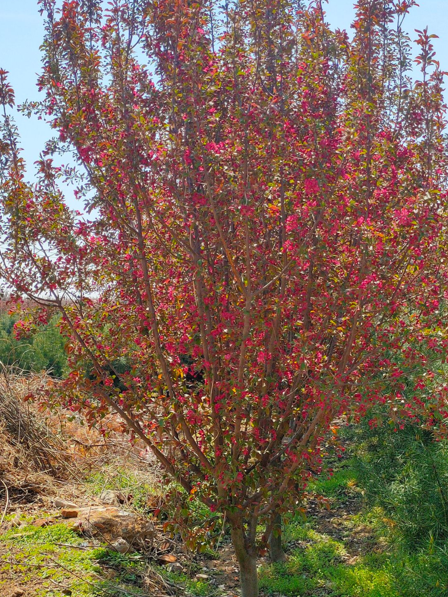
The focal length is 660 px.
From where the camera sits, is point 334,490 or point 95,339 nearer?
point 95,339

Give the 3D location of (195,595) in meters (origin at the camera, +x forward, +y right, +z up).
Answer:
(5.15, -0.22, -2.33)

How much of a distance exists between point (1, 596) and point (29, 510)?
1.81 metres

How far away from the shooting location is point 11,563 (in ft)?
16.0

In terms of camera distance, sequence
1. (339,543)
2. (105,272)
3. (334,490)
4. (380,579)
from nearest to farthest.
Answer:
(105,272), (380,579), (339,543), (334,490)

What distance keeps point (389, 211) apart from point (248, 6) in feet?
4.68

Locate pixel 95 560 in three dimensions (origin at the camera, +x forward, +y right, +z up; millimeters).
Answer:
(5144, -986, -2023)

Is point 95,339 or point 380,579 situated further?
point 380,579

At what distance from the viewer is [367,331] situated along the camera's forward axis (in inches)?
147

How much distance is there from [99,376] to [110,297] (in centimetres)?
60

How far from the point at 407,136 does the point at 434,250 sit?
78 cm

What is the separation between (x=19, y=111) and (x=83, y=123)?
21.1 inches

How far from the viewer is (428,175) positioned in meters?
4.00

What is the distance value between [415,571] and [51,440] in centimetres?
447

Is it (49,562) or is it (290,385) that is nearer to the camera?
(290,385)

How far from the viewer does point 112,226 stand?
411cm

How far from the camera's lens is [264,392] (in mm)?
4023

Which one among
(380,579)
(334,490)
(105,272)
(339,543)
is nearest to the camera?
(105,272)

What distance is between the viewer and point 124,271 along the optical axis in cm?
421

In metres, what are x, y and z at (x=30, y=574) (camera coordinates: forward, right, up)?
(4.74, -1.36, -1.95)

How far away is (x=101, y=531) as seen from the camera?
560 centimetres

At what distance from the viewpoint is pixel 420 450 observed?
17.4 feet

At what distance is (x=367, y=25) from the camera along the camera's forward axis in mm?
3932
